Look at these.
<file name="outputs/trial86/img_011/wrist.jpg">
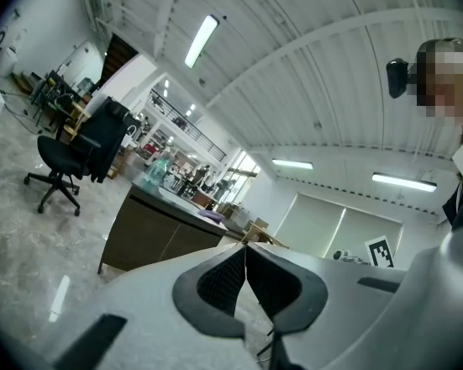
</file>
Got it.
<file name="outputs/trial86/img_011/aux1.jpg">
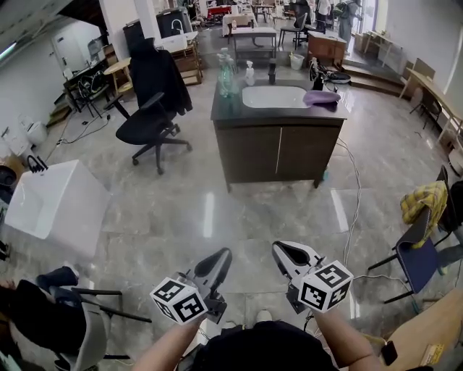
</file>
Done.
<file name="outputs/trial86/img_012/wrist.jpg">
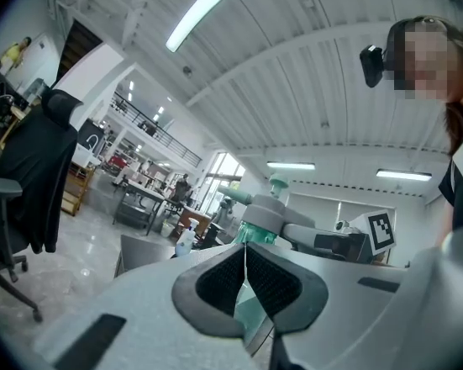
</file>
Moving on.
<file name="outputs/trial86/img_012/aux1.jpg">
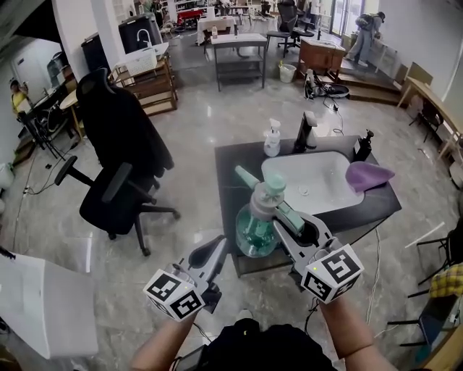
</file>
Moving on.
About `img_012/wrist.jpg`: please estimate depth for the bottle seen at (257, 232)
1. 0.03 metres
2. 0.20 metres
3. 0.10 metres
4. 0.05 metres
2
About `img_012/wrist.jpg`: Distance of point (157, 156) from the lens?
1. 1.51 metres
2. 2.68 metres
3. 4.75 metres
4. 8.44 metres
3
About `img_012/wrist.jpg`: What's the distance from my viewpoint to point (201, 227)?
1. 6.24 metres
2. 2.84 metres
2
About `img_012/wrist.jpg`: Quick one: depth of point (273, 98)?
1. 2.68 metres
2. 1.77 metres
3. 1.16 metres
2
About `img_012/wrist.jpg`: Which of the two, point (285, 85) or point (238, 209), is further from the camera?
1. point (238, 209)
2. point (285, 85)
1
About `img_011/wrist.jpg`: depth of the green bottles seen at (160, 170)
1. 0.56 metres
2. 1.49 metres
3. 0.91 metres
3
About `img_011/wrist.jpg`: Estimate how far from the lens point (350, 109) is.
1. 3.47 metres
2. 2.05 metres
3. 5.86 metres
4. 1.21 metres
4
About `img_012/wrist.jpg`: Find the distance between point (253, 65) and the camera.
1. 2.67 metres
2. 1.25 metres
2
